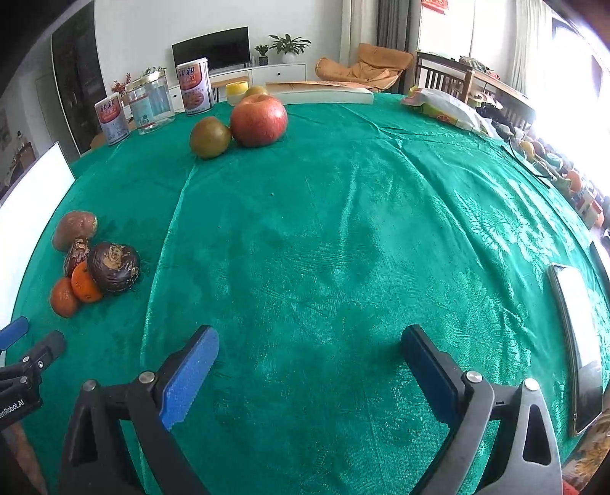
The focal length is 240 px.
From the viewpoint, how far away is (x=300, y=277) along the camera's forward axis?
0.451 feet

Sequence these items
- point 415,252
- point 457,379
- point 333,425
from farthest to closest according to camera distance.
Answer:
point 415,252, point 333,425, point 457,379

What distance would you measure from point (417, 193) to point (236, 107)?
0.211 meters

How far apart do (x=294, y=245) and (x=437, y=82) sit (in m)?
2.282

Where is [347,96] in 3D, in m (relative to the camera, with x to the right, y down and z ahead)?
(0.073, -0.313, 0.358)

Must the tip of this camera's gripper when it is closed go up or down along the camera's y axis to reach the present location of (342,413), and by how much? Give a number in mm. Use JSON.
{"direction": "down", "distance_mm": 34}

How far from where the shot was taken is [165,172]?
0.224 meters

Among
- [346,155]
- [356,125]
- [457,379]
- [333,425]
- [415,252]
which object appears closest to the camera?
[457,379]

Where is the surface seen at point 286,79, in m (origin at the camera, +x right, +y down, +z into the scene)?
(-0.255, -2.045, 2.027)

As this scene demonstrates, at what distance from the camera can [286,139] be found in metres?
0.255

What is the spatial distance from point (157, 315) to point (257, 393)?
78mm

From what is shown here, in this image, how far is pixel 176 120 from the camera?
0.365m

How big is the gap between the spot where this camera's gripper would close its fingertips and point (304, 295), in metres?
0.018

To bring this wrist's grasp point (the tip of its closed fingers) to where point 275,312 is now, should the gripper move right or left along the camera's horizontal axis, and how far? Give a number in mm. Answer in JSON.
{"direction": "left", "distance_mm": 19}

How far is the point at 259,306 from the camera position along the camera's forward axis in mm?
126

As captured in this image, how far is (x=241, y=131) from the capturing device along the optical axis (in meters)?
0.219

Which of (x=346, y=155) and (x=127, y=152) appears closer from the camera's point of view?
(x=346, y=155)

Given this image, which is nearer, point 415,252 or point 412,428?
point 412,428

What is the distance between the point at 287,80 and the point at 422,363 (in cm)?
287.1

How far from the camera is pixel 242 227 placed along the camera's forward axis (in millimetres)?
163

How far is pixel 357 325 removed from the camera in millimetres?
119

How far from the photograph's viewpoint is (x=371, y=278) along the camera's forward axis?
5.38 inches

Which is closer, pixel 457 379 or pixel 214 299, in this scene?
pixel 457 379

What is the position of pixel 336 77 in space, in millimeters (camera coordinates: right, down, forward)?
(208, -1424, 1380)

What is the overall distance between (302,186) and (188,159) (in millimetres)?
158

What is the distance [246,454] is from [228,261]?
11.4cm

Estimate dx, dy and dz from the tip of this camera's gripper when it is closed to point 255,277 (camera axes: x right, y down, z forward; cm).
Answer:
(-3.3, -2.8, 0.8)
